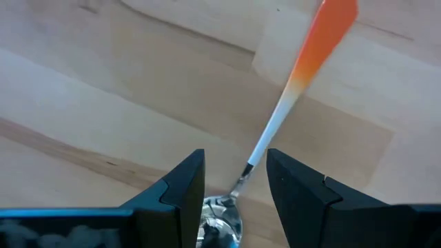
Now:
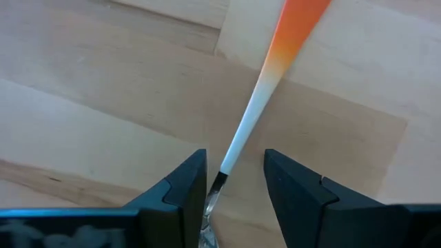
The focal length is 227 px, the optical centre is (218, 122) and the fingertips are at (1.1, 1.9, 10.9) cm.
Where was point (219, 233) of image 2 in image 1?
[244, 214]
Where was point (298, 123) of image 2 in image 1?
[311, 129]
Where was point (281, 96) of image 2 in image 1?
[299, 108]
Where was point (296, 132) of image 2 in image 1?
[309, 136]
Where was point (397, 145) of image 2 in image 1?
[385, 151]
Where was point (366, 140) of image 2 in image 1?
[360, 145]
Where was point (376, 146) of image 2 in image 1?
[368, 151]
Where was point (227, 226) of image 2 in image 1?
[251, 208]
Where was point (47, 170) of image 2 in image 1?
[105, 155]
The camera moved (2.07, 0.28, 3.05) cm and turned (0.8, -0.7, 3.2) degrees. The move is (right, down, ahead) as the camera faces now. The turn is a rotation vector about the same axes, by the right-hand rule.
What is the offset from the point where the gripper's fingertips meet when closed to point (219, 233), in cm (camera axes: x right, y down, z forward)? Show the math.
Match in image 1: (244, 214)
Lens distortion: small
With the camera's turn undone = (244, 214) rotated by (-0.8, 0.7, -3.2) degrees = (252, 216)
Disparity in x = 252 − 219 = 33 px
Pixels from centre = 252 − 218 = 34 px
Depth = (focal length × move right − pixels from centre × move ahead) / disparity = (227 × 2.07 − 34 × 3.05) / 33 = (469.89 − 103.7) / 33 = 366.19 / 33 = 11.1 cm
Right of the camera = (x − centre x) × depth / focal length = (219 − 218) × 11.1 / 227 = 0.0 cm
Down from the camera = (y − centre y) × depth / focal length = (233 − 122) × 11.1 / 227 = 5.4 cm
From the fingertips = (right, down, depth) − fingertips = (0.0, 5.4, 11.1) − (1.1, 1.9, 10.9) = (-1.1, 3.5, 0.2) cm
Between the fingers? no
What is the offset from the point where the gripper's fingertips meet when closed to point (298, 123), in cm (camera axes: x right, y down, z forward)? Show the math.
Match in image 1: (311, 129)
Lens distortion: small
With the camera's turn undone = (311, 129) rotated by (-0.8, 0.7, -3.2) degrees = (315, 127)
Disparity in x = 315 − 298 = 17 px
Pixels from centre = 315 − 218 = 97 px
Depth = (focal length × move right − pixels from centre × move ahead) / disparity = (227 × 2.07 − 97 × 3.05) / 17 = (469.89 − 295.85) / 17 = 174.04 / 17 = 10.2 cm
Right of the camera = (x − centre x) × depth / focal length = (298 − 218) × 10.2 / 227 = 3.6 cm
Down from the camera = (y − centre y) × depth / focal length = (123 − 122) × 10.2 / 227 = 0.0 cm
From the fingertips = (right, down, depth) − fingertips = (3.6, 0.0, 10.2) − (1.1, 1.9, 10.9) = (2.5, -1.9, -0.7) cm
Between the fingers? no
